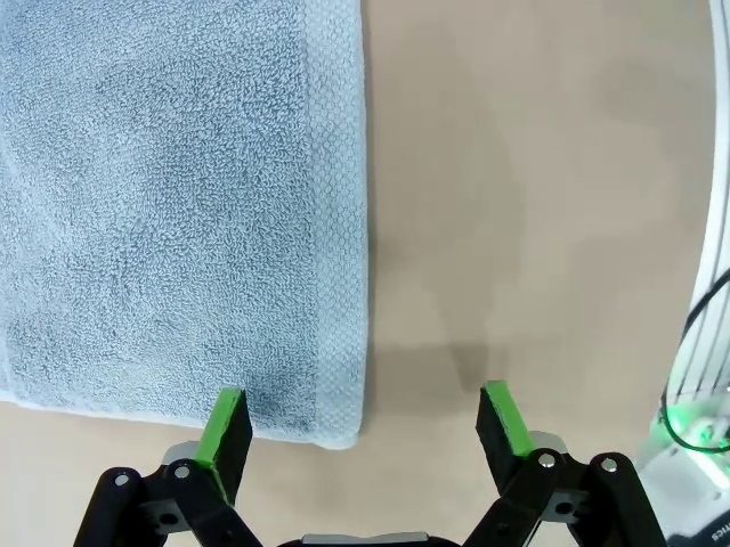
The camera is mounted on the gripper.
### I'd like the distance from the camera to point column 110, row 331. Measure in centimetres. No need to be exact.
15 cm

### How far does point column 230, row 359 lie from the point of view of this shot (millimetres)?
150 mm

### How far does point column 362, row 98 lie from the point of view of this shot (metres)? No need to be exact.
0.12 m

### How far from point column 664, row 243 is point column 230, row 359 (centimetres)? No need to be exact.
18 cm

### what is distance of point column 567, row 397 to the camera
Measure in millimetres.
155 mm

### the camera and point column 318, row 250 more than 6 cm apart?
Yes

